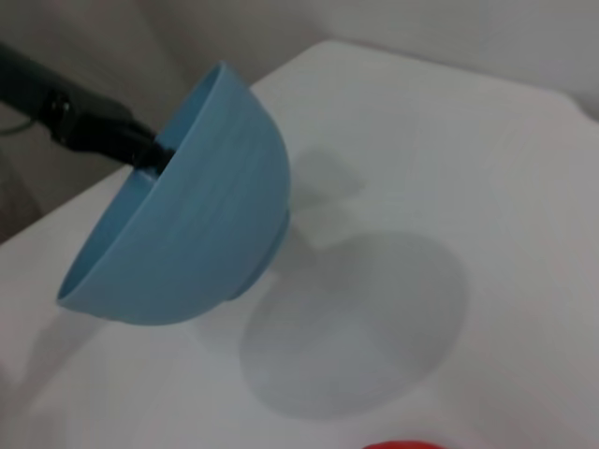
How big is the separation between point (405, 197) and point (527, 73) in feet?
0.535

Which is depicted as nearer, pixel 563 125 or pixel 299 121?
pixel 563 125

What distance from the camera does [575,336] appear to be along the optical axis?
29.2 cm

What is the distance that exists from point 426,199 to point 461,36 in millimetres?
196

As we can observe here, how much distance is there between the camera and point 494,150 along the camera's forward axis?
0.428 metres

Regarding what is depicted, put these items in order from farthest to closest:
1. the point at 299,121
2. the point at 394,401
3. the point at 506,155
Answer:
the point at 299,121 > the point at 506,155 > the point at 394,401

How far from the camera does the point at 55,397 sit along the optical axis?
0.405 meters

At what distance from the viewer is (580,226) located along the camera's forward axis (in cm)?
34.5

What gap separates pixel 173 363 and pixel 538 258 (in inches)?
9.59

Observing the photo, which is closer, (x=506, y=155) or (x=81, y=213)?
(x=506, y=155)

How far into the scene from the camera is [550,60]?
1.483 feet

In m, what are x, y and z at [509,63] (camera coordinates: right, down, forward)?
(0.175, -0.140, 0.491)

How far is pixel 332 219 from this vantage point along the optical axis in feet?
1.437

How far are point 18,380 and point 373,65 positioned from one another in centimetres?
44.8

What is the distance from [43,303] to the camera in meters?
0.504

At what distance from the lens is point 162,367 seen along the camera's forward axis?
387 millimetres

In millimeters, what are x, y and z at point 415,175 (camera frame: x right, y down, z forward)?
(85, -39, 439)

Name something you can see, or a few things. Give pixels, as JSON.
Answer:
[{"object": "orange", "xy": [403, 445]}]
